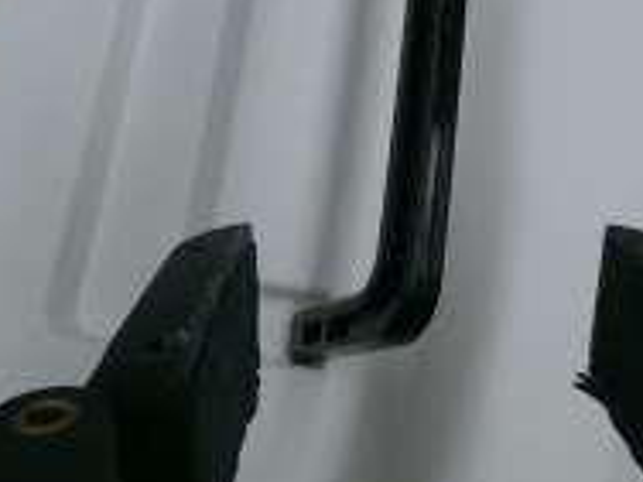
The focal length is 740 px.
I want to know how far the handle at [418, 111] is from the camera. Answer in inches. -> 4.6 inches
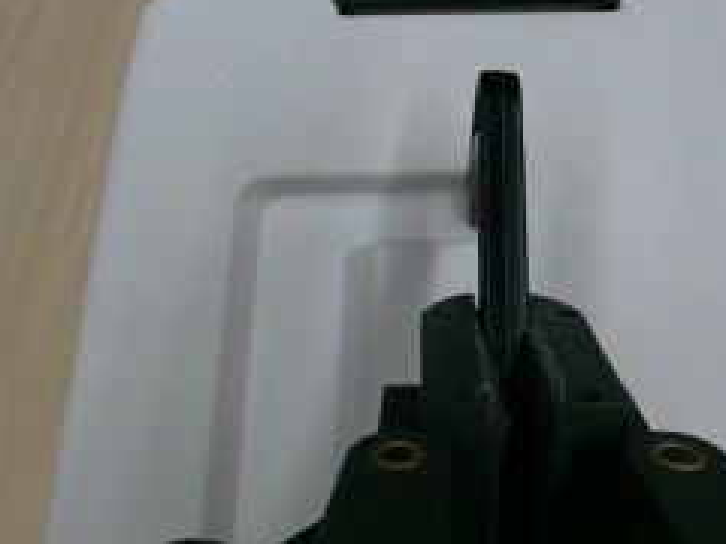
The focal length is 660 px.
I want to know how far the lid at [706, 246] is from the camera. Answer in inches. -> 4.8 inches
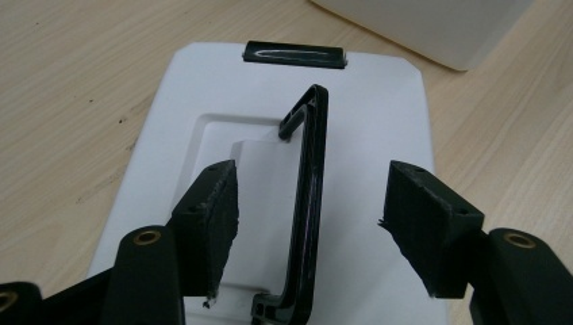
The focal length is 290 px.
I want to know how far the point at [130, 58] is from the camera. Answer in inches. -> 9.5 inches
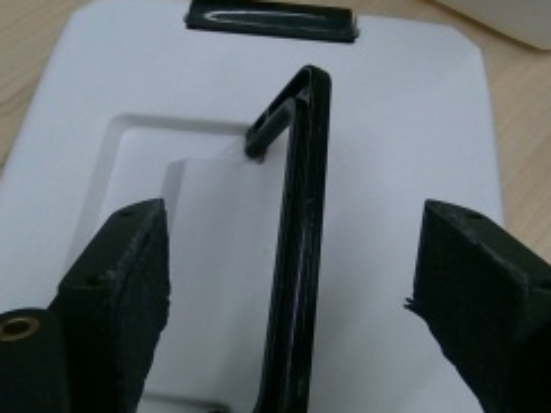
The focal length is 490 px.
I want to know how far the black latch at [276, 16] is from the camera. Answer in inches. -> 7.8 inches
